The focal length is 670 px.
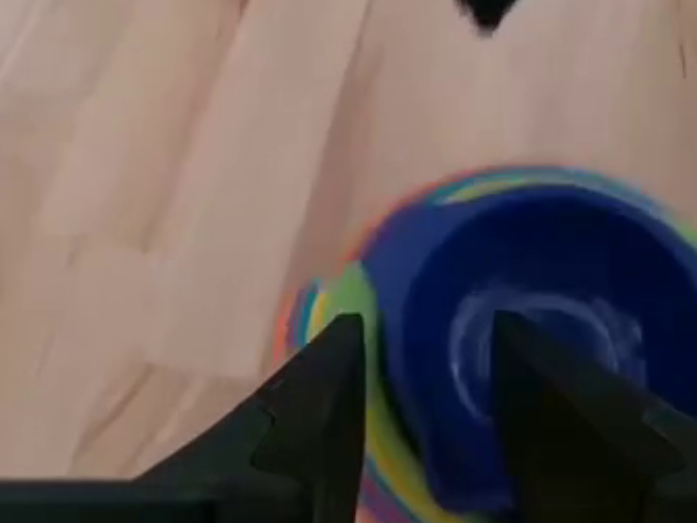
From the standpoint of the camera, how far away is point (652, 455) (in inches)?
2.45

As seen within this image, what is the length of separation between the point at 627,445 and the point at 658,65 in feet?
0.59

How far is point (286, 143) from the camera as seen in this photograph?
0.22 meters

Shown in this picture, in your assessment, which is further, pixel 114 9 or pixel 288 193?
pixel 114 9

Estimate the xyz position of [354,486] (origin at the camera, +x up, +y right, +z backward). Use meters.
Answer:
(-0.029, 0.001, -0.088)

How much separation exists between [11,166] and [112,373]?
0.301 ft

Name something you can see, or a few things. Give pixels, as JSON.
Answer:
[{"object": "nested walls", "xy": [398, 362]}, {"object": "dark blue cup", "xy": [555, 333]}]

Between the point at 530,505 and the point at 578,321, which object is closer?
the point at 530,505

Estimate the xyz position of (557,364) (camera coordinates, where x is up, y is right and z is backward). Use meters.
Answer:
(-0.013, 0.026, -0.084)

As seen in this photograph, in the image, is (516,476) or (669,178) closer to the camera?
(516,476)

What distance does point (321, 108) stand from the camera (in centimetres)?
22.5

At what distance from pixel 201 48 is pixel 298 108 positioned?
0.163 ft

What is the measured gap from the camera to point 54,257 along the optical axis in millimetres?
222

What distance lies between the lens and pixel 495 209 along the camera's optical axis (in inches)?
4.48

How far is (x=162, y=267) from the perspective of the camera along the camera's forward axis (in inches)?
8.39

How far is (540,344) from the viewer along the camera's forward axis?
92 millimetres

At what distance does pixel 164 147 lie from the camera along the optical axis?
0.23 m

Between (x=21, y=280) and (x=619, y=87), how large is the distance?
0.20m
